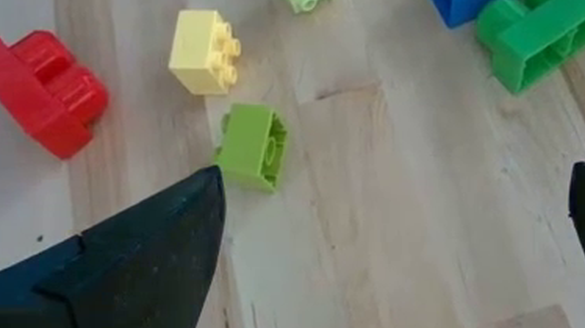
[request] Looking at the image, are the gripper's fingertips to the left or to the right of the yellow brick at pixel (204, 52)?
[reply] Right.
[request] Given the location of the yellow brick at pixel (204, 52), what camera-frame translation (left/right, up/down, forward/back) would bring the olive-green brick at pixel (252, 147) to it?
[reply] 2.7cm left, 4.3cm up, 2.0cm forward.
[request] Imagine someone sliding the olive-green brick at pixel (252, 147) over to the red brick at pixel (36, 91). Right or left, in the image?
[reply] Left.
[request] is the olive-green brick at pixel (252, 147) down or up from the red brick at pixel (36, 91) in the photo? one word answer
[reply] Down.
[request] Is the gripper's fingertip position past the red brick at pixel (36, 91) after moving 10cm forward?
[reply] No.
